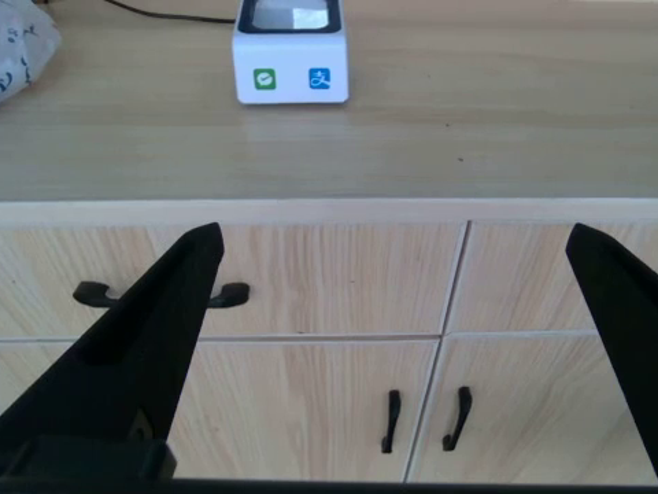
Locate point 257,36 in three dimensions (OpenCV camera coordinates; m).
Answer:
(-0.055, -0.165, 0.361)

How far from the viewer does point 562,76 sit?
43.5cm

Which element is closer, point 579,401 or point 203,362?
point 203,362

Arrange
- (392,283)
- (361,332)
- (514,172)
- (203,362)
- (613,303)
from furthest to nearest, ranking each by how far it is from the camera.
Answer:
(203,362) → (361,332) → (392,283) → (514,172) → (613,303)

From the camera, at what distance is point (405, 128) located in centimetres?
36.0

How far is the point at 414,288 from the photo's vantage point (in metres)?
0.343

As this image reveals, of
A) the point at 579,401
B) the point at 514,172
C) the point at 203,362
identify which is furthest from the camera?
the point at 579,401

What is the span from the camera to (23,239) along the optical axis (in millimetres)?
324

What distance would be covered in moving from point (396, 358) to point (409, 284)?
0.100 meters

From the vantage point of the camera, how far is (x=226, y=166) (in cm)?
32.3

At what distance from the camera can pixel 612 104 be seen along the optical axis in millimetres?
388

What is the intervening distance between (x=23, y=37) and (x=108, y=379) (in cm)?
44.0

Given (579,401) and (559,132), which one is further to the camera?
(579,401)

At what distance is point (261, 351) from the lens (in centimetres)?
40.4

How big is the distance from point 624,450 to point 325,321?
0.473 m

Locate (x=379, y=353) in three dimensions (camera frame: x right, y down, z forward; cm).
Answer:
(4.6, 9.6, 40.2)

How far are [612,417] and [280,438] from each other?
0.384 m

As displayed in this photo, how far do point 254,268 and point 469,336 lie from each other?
19.4cm

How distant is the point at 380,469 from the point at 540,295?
0.361 metres

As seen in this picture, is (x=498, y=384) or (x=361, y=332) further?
(x=498, y=384)

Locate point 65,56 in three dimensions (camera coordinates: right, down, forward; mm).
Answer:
(-265, -192, 478)

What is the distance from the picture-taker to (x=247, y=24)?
1.225 feet

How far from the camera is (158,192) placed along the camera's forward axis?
30.3 centimetres
